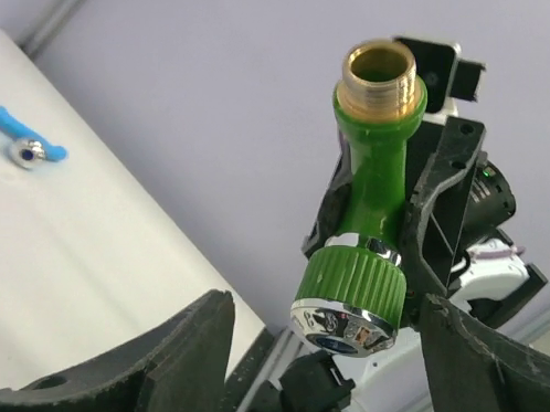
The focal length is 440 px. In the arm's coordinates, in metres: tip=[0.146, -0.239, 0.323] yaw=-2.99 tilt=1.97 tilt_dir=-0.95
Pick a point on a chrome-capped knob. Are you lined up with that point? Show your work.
Chrome-capped knob: at (340, 319)
Spot straight below the gripper: (326, 302)
Offset right in the picture ≈ 0.003 m
Offset up in the picture ≈ -0.015 m
Picture right, in the arm's axes = (cos(yaw), sin(yaw)) = (cos(-2.99), sin(-2.99)) = (-0.989, -0.151)
Picture up, in the arm's axes = (-sin(yaw), cos(yaw)) = (0.151, -0.989)
Move = offset right × picture right + offset up × picture up = 0.003 × (-0.989, -0.151) + (-0.015) × (0.151, -0.989) = (-0.005, 0.014) m
Target = tip + move = (0.146, -0.239) + (-0.005, 0.014) = (0.141, -0.225) m
Length of the move = √((-0.005)² + 0.014²) = 0.015 m
Lined up (within 0.02 m)? 0.015 < 0.02, so yes
